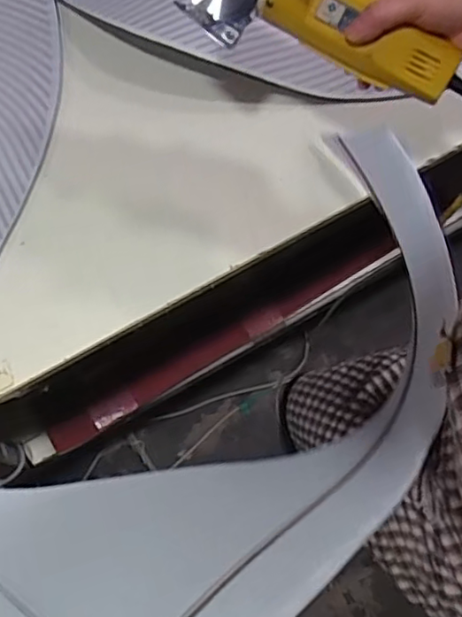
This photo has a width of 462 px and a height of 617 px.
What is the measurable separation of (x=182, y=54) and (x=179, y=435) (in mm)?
826

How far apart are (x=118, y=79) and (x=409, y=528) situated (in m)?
0.57

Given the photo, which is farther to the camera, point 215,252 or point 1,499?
point 215,252

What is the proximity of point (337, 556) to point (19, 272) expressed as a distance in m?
0.44

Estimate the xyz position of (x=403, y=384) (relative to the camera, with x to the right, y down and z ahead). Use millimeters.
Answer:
(161, 72, 575)

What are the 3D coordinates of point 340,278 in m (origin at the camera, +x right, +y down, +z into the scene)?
(0.186, -0.051, 1.050)

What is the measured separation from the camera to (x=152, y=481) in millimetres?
528

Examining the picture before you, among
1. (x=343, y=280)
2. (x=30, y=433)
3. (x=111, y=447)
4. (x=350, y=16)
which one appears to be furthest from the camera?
(x=111, y=447)

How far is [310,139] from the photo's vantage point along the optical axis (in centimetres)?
69.6

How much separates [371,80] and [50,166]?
0.35 m

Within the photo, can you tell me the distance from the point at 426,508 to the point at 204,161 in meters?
0.43

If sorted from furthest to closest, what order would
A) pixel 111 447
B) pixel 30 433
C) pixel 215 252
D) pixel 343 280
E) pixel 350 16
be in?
pixel 111 447
pixel 343 280
pixel 30 433
pixel 215 252
pixel 350 16

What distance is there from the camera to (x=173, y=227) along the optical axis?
67.4cm

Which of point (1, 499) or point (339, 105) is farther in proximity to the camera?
point (339, 105)

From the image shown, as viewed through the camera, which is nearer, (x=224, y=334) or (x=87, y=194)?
(x=87, y=194)

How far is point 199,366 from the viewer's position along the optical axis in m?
1.01

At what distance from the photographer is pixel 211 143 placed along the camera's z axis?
27.74 inches

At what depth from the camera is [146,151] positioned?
695 mm

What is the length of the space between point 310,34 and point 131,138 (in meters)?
0.26

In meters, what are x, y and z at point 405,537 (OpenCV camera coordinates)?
(0.155, 0.203, 0.539)

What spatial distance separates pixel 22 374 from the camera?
0.62 meters

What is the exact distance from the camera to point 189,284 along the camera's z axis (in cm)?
65.2

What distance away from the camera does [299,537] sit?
17.01 inches
